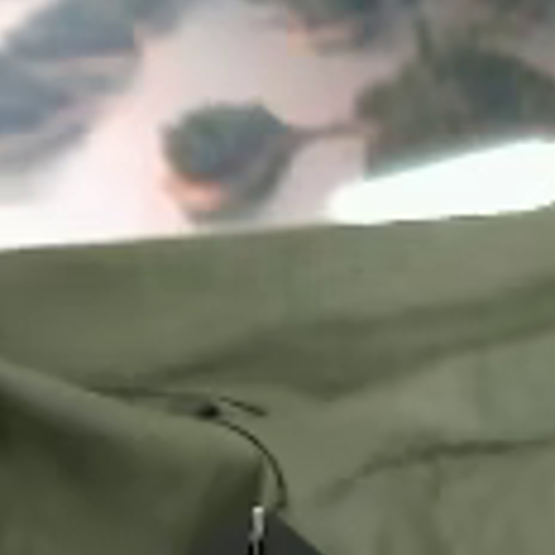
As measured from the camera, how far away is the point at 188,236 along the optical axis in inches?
17.33

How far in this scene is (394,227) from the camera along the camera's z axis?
51.2 centimetres

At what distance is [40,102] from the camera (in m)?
0.421

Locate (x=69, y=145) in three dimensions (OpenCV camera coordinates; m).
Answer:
(-0.076, -0.048, 0.424)

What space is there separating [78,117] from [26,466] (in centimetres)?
13.5

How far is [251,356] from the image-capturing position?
0.445 metres

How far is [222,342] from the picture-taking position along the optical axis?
0.436 meters

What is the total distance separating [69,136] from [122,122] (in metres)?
0.025

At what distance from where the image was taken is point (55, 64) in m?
0.430

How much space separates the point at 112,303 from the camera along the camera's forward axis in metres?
0.414

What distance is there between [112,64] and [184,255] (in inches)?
3.10

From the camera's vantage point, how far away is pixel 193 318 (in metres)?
0.431

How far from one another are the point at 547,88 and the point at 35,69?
1.000 ft

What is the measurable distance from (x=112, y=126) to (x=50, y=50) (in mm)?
35

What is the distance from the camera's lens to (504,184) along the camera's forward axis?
580 millimetres

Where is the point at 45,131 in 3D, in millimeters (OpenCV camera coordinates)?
(-84, -53, 420)

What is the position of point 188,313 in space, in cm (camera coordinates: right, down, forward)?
(-3.3, 1.3, 43.0)

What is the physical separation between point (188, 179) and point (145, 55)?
0.168 ft
